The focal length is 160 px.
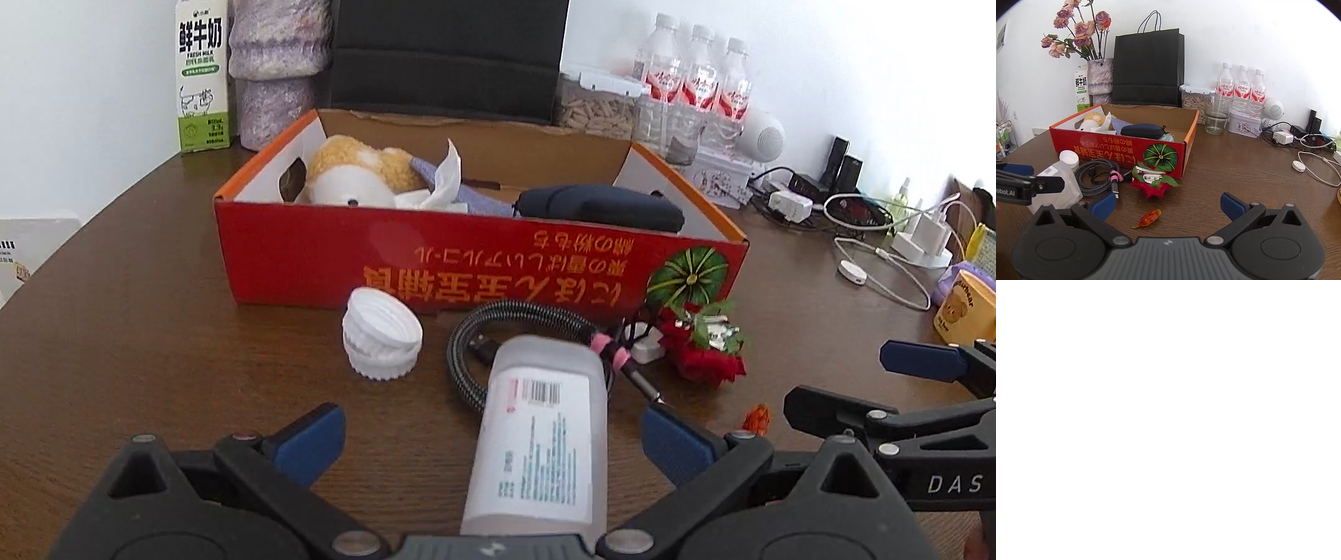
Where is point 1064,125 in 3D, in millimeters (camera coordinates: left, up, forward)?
(271, 79, 349)

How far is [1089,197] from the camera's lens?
8.88 inches

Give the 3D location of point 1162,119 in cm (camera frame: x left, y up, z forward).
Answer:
(2.0, 10.6, 46.7)

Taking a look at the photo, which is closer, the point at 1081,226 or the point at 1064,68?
the point at 1081,226

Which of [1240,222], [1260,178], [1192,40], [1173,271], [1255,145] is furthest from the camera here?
[1192,40]

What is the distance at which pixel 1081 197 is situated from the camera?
0.691 ft

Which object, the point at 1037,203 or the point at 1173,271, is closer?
the point at 1173,271

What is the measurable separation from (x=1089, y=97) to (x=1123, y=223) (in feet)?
2.038

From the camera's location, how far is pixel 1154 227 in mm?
190

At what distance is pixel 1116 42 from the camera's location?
0.460 metres

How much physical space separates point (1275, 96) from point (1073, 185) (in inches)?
26.92

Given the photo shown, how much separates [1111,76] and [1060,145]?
14.44 inches

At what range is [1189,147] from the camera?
0.979 ft

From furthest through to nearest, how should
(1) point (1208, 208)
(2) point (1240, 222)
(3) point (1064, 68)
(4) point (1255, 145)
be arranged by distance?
(3) point (1064, 68) → (4) point (1255, 145) → (1) point (1208, 208) → (2) point (1240, 222)

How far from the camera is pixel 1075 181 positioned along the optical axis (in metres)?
0.196

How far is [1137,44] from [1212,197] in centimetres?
52.9

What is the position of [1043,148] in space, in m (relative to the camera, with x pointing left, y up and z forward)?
(0.370, 0.023, 0.365)

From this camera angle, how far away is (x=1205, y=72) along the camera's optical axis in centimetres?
53.7

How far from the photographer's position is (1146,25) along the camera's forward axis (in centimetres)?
48.4

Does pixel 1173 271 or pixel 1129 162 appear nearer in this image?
pixel 1173 271

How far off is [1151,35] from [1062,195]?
1.728 feet

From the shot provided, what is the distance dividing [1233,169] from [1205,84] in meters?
0.392

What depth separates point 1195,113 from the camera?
1.421 ft
